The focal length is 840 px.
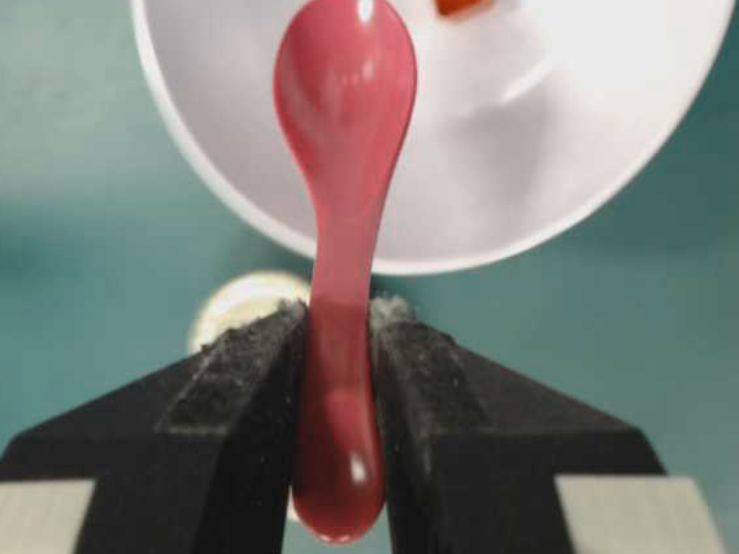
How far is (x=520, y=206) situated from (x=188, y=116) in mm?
98

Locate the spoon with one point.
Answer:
[344, 95]

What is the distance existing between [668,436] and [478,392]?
192mm

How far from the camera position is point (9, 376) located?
1.204 feet

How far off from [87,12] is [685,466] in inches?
10.48

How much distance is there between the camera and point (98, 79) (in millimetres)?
322

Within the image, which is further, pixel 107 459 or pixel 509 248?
pixel 509 248

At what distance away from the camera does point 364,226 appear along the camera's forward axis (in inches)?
6.57

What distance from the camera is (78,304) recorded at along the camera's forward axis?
348 millimetres

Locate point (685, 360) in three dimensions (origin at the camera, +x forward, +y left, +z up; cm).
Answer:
(26.7, -9.9, -2.6)

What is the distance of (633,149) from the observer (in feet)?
0.671

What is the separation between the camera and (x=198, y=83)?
0.252 metres

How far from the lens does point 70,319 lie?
1.150ft

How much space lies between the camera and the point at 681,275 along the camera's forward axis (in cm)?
26.3

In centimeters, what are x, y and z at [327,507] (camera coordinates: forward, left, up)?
(14.6, 0.7, -4.0)

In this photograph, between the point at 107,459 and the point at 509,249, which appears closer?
the point at 107,459

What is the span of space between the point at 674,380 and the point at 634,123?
0.318 feet

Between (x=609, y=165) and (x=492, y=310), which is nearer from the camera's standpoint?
(x=609, y=165)
